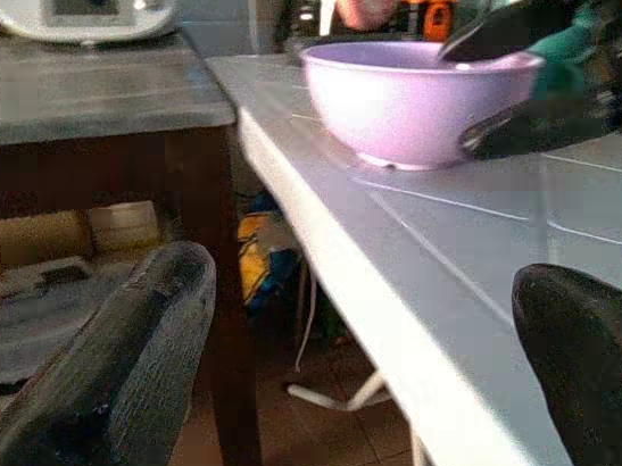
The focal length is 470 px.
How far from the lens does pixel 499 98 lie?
0.760ft

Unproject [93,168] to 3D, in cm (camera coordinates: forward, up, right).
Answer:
(45.0, 6.1, -20.6)

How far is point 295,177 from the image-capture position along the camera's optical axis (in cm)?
30.2

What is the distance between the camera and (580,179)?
0.915ft

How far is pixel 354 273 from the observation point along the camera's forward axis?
8.48 inches

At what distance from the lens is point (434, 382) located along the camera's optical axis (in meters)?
0.152

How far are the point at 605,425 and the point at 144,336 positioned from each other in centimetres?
7.1

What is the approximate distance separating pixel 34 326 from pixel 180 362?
3.037 feet

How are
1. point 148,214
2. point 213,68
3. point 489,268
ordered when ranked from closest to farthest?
point 489,268 < point 213,68 < point 148,214

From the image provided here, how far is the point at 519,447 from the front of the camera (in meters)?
0.119

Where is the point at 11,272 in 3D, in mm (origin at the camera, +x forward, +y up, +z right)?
(930, -78, -587)

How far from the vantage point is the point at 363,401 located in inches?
31.66

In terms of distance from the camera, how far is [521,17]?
25.3cm

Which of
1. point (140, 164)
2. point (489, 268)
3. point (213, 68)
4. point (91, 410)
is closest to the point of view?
point (91, 410)

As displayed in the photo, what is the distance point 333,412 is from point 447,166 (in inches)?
32.94

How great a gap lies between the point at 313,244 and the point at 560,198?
0.143 metres

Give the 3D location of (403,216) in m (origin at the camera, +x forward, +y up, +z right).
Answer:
(0.237, 0.008, 0.048)

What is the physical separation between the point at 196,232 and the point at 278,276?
1.325 feet

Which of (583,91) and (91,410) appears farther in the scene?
(583,91)

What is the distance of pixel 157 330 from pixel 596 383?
0.227 ft

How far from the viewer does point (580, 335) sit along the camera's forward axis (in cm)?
7.5

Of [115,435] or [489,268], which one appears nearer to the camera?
[115,435]

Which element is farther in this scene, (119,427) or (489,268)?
(489,268)
